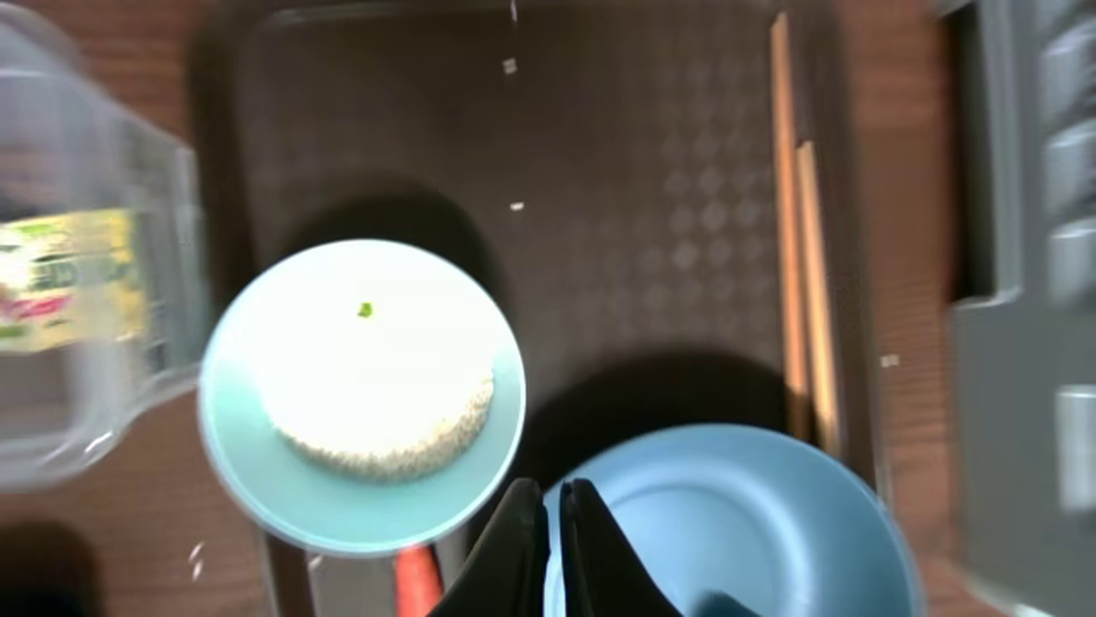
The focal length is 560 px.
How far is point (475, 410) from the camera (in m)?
0.25
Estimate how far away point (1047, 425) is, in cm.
24.8
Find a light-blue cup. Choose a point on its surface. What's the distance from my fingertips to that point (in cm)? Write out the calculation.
Where the fingertips would meet: at (547, 506), depth ≈ 9.5 cm
Light-blue cup: at (339, 515), depth ≈ 23.4 cm
Ahead = object depth − fingertip depth = 23.4 − 9.5 = 13.9 cm
Right of the fingertips ≈ -8.9 cm
Down from the fingertips ≈ 5.3 cm
Distance = √(ahead² + right² + down²) = √(13.9² + (-8.9)² + 5.3²) = 17.3 cm
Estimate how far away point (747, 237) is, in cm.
27.6
